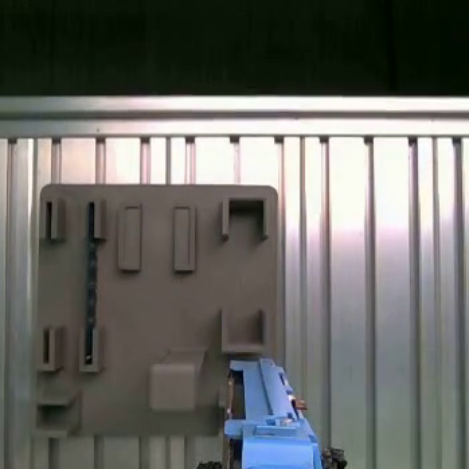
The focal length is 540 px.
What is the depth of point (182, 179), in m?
0.469
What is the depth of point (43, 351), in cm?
43.9
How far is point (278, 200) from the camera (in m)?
0.471
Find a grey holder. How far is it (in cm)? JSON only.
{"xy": [159, 273], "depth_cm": 45.7}
